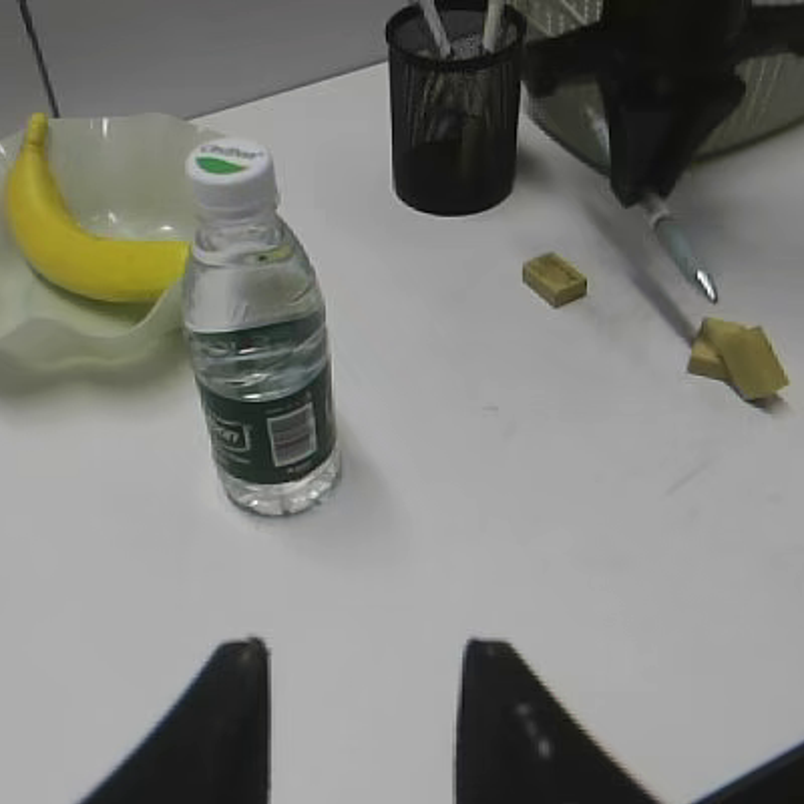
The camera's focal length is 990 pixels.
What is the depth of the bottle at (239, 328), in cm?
39.2
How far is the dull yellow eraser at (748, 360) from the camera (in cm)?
50.1
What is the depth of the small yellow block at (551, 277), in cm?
57.8
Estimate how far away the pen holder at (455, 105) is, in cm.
57.6
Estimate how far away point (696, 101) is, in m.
0.454
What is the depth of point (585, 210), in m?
0.604
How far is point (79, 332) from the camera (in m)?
0.489
